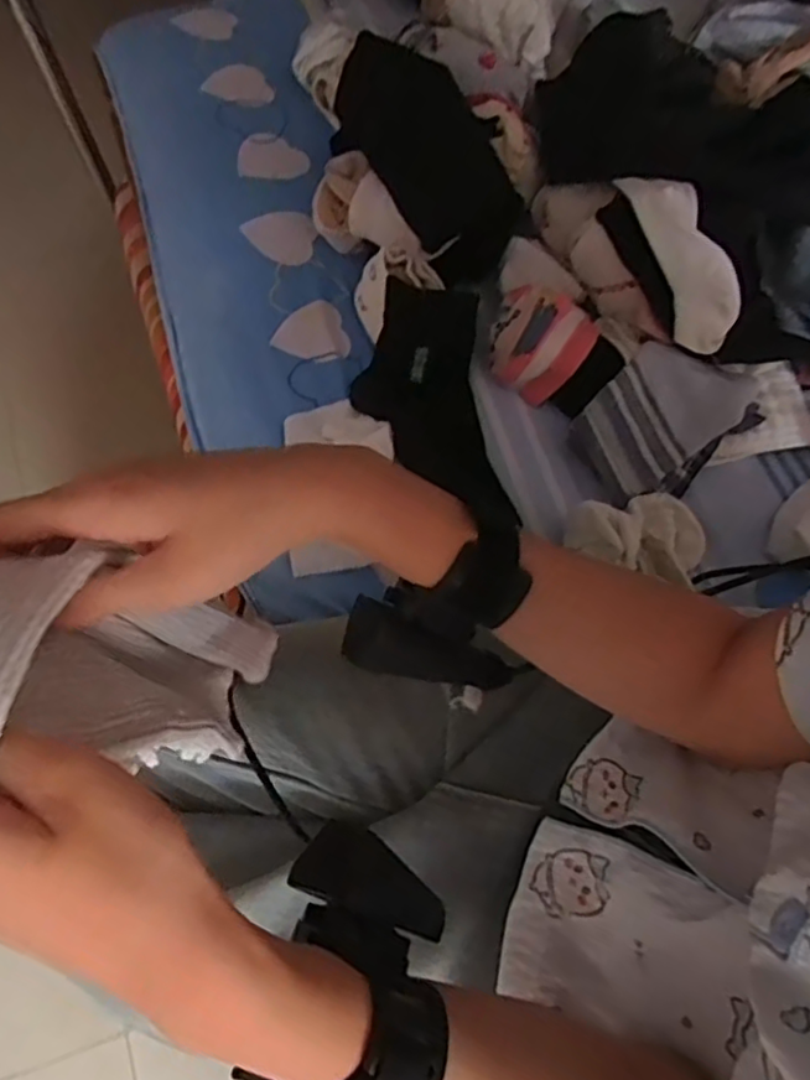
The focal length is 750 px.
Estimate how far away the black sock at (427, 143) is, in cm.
58.7
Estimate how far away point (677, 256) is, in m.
0.499
